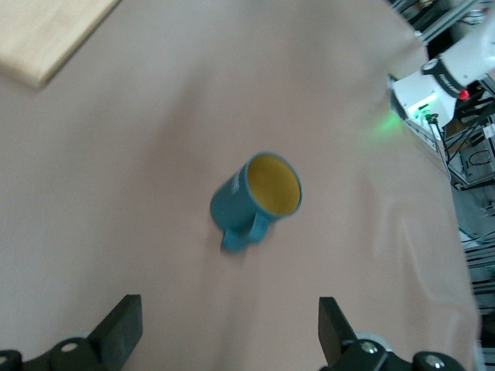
shift to point the fingers at the cup at column 248, row 188: right: 0.9 centimetres; up: 4.8 centimetres
required lateral move for the cutting board at column 42, row 31: left
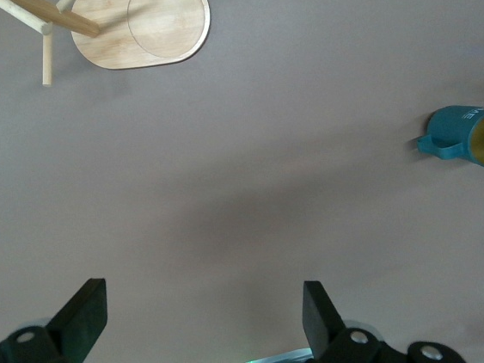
shift to point the fingers at the teal cup at column 463, row 132: right: 33.0 centimetres; up: 7.4 centimetres
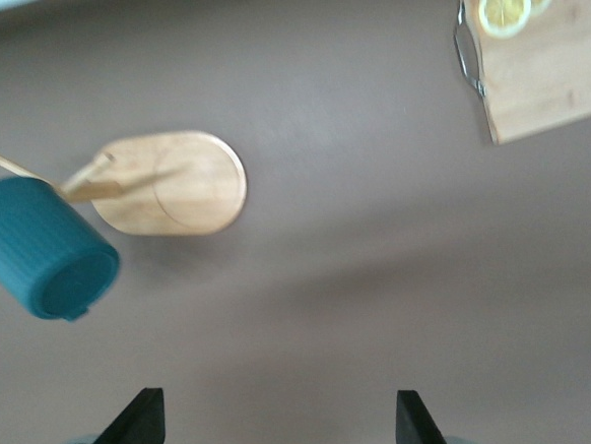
shift to point the fingers at the teal cup at column 47, row 256: left: 18.9 centimetres; up: 4.4 centimetres
